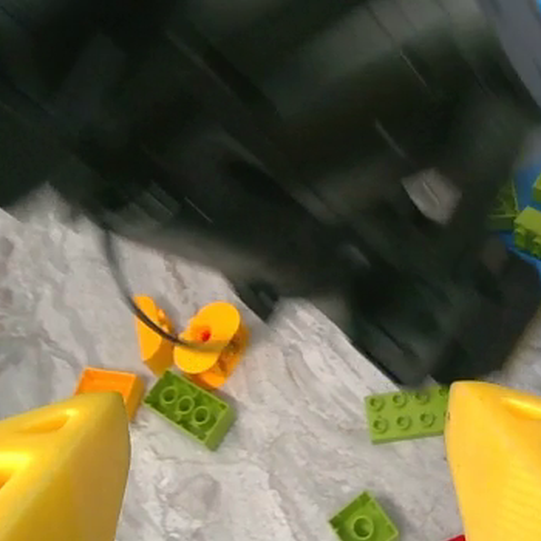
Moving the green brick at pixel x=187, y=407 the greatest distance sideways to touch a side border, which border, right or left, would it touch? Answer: Right
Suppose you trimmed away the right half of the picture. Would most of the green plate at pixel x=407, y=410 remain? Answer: No
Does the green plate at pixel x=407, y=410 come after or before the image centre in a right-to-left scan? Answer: Before
